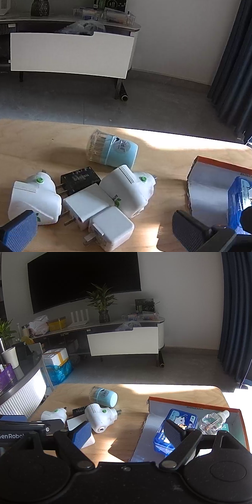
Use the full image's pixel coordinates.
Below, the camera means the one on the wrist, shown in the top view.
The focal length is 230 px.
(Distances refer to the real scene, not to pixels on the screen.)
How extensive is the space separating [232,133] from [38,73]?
4.174 feet

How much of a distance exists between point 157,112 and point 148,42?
0.51m

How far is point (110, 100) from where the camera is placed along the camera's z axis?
130.9cm

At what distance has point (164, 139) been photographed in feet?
1.44

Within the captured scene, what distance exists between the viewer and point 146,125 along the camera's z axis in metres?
1.18

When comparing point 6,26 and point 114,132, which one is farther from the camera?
point 6,26

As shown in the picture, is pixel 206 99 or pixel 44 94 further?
pixel 206 99

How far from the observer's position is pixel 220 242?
7.9 centimetres

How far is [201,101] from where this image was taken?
1580mm

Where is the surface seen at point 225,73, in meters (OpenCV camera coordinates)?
(0.661, -0.362, 1.429)

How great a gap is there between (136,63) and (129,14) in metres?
0.41

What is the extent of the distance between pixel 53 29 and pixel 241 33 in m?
1.10

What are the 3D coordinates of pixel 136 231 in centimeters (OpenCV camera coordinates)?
(1.5, 12.5, 26.0)

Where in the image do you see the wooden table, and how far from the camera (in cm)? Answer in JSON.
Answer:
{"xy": [44, 146], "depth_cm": 35.3}

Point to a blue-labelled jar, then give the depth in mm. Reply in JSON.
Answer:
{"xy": [113, 151], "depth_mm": 321}

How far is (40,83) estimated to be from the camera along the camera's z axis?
1.33 meters

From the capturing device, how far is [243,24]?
124.5cm

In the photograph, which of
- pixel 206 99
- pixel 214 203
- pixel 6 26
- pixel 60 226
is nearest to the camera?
pixel 60 226

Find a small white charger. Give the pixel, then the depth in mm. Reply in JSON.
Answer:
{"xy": [111, 232], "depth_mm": 224}

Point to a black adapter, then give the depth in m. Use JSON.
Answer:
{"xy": [80, 179], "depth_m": 0.284}

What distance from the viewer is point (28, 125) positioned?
1.275ft
